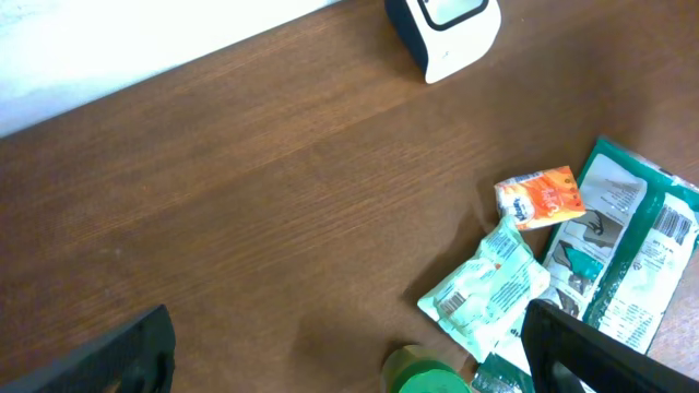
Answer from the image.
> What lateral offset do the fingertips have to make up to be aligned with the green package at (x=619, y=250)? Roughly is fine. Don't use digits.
Right by twenty-eight centimetres.
